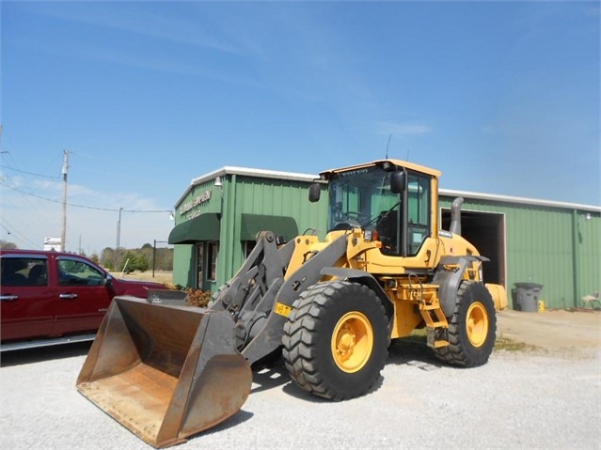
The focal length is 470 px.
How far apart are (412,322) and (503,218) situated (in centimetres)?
1164

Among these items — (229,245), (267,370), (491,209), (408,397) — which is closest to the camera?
(408,397)

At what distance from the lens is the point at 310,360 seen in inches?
194

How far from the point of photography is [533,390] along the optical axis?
6117 mm

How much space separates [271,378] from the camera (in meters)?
6.35

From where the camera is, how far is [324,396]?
5148 millimetres

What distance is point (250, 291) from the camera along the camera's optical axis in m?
6.23

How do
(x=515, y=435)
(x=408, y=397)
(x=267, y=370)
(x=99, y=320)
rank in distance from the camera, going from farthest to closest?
1. (x=99, y=320)
2. (x=267, y=370)
3. (x=408, y=397)
4. (x=515, y=435)

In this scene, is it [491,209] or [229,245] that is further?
[491,209]

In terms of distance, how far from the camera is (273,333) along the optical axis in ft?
17.6

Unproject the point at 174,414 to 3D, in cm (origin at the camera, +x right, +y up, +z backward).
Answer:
(-109, -164, -401)

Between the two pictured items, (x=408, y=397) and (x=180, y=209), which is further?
(x=180, y=209)

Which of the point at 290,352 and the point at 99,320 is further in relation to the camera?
the point at 99,320

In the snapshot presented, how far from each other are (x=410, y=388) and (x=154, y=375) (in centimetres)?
322

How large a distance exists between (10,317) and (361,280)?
5.45 meters

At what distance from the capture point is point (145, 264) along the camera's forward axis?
45188 mm

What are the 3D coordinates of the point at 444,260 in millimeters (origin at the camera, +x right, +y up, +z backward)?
(2394, -595, -7742)

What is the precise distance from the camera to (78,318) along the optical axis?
25.9ft

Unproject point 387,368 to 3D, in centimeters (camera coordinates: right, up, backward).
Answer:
(132, -220, -711)

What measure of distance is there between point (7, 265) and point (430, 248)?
6.77m

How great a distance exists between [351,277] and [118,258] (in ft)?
156

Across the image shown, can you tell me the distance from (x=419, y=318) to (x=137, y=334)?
4257 mm

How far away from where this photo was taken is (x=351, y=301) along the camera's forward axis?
543 centimetres
